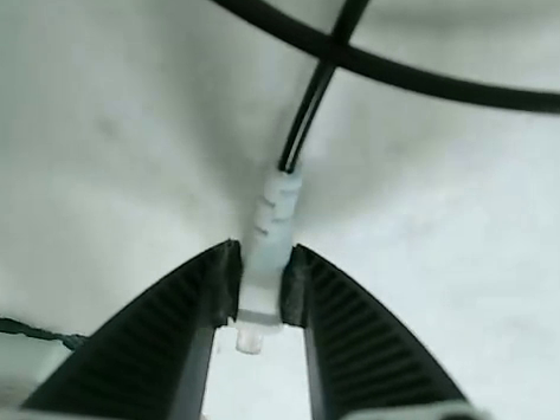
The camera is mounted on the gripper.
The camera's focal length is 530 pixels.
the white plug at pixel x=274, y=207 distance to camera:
11.5 centimeters
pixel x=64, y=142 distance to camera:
12.3 centimeters
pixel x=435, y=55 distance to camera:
8.7 centimeters
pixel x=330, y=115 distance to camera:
10.0 centimeters
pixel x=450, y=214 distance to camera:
11.0 centimeters
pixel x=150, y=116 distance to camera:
11.1 centimeters
